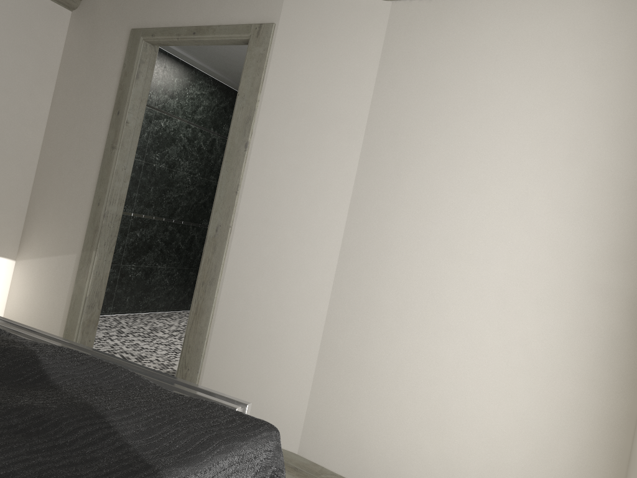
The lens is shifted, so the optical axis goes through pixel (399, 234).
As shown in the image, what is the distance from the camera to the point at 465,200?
9.21 feet

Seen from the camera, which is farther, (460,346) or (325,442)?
(325,442)

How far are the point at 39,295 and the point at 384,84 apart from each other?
3341 millimetres

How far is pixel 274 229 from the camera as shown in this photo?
3.31 m

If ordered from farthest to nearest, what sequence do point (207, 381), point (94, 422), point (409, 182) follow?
point (207, 381), point (409, 182), point (94, 422)

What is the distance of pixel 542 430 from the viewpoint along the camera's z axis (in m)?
2.48

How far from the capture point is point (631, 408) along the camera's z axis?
232cm

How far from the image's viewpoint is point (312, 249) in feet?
10.5

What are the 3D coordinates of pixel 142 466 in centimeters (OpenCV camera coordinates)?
(-48, 43, 101)

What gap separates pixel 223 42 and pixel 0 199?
7.70ft

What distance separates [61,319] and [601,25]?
423cm

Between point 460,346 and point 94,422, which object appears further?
point 460,346

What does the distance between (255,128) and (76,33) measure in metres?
2.38

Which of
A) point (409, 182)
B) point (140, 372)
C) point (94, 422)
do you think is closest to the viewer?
point (94, 422)

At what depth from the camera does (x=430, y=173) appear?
9.60ft

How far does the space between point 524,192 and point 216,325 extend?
2.04m

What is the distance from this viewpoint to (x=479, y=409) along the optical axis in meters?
2.64

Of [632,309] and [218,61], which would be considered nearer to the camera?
[632,309]

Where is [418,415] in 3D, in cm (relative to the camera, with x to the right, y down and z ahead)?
(10, 93, 279)

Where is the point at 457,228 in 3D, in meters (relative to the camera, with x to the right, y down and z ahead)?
(0.30, -0.03, 2.81)

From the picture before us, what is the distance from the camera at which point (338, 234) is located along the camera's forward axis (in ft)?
10.4

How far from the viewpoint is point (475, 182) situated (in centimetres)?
279

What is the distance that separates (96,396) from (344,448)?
75.1 inches
